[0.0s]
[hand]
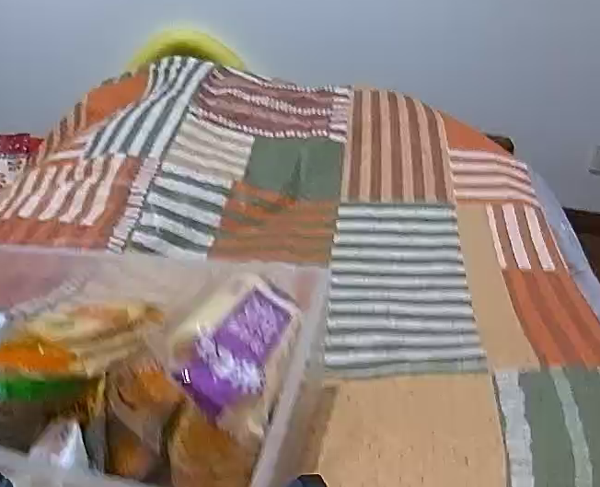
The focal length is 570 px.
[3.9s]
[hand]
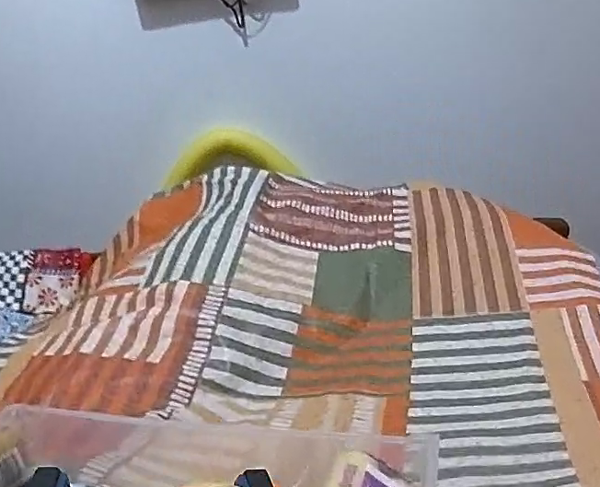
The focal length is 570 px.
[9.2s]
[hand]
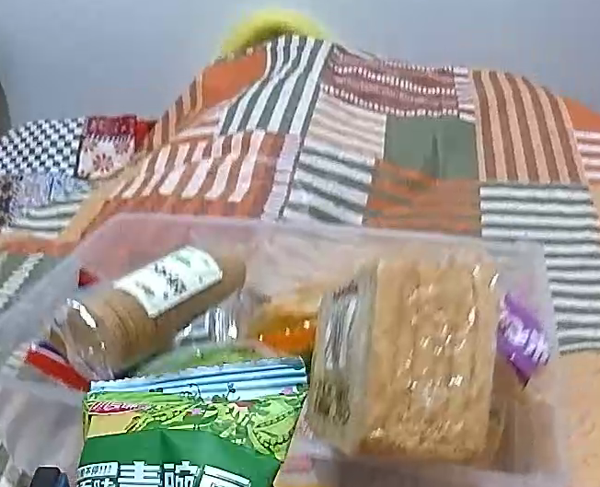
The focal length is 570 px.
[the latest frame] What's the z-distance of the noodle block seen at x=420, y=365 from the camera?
The camera's distance to the noodle block seen at x=420, y=365 comes out to 14.6 centimeters.
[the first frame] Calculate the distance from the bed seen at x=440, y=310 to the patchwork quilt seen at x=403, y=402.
Taking depth into account, the bed seen at x=440, y=310 and the patchwork quilt seen at x=403, y=402 are 13.2 centimeters apart.
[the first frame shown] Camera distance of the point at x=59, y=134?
Measured from the camera, the point at x=59, y=134 is 81.6 centimeters away.
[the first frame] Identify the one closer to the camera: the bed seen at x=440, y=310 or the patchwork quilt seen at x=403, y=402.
Comparing how far the bed seen at x=440, y=310 and the patchwork quilt seen at x=403, y=402 are from the camera, the nearer is the patchwork quilt.
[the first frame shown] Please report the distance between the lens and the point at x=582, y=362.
From where the picture was taken, the point at x=582, y=362 is about 32.2 centimeters away.
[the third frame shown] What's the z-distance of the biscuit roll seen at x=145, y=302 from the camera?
The picture puts the biscuit roll seen at x=145, y=302 at a depth of 24.2 centimeters.
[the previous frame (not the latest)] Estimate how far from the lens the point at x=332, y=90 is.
The point at x=332, y=90 has a depth from the camera of 147.8 centimeters.
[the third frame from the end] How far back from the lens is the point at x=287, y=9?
The point at x=287, y=9 has a depth from the camera of 144.5 centimeters.
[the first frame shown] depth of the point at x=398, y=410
The point at x=398, y=410 appears at a camera distance of 30.2 centimeters.
